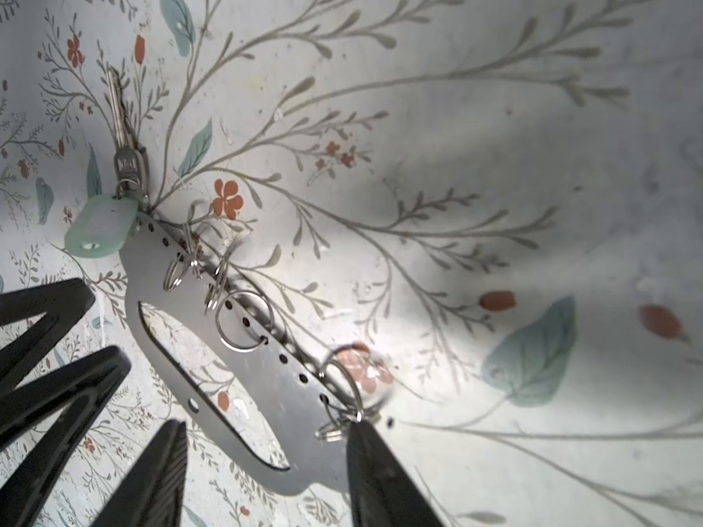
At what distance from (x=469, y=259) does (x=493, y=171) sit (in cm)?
2.3

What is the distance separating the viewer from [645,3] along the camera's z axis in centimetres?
8.3

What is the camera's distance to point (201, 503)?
0.699ft

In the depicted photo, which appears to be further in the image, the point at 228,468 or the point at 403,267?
the point at 228,468

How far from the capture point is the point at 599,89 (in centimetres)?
9.0

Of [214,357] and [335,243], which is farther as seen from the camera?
[214,357]

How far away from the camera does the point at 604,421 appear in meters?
0.113

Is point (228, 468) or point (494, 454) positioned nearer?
point (494, 454)

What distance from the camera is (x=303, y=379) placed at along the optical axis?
0.150 m

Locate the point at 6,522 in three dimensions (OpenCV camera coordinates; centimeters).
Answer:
(-10.7, 7.7, 10.3)

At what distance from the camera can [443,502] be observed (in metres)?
0.142

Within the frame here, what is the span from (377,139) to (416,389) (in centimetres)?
7.6

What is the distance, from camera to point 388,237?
11.8 centimetres

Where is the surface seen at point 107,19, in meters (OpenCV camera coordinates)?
(-0.102, -0.097, 0.132)

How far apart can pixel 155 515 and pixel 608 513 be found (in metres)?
0.116

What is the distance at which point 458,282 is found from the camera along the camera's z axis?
0.377ft

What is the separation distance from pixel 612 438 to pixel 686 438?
0.013 metres
